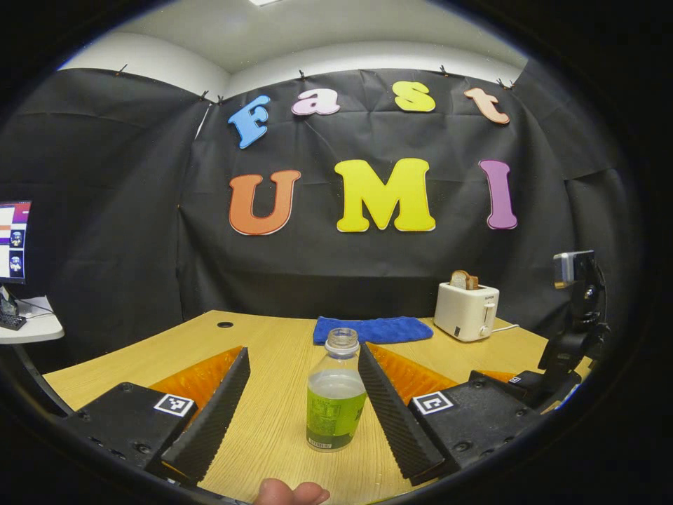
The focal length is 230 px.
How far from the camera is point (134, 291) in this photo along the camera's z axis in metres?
0.566

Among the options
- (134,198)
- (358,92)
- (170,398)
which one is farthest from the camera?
(358,92)

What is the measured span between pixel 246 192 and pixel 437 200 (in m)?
0.711

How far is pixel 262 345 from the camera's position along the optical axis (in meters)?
0.489

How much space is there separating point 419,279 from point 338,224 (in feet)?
1.096

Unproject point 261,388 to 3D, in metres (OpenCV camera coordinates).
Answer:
(-0.121, 0.268, 0.305)

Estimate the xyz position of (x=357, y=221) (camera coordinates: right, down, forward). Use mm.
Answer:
(69, -113, 727)

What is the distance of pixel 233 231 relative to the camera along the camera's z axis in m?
0.776

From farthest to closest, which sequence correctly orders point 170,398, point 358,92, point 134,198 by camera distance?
1. point 358,92
2. point 134,198
3. point 170,398

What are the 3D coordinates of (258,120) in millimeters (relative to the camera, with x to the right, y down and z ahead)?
(-343, -721, 851)

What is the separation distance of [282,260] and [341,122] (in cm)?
66.8

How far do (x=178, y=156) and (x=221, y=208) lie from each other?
0.423 m

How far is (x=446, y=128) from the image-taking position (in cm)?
70.7

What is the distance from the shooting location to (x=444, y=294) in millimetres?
609

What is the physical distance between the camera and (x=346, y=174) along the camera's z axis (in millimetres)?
742

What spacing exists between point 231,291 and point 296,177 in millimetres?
545

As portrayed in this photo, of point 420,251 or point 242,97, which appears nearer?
point 420,251

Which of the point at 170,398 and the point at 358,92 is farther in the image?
the point at 358,92

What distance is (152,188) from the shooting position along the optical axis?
25.76 inches

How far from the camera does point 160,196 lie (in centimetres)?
69.7

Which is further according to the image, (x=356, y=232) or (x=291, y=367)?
(x=356, y=232)

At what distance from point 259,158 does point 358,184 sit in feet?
1.453

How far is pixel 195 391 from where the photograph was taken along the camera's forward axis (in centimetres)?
7.4
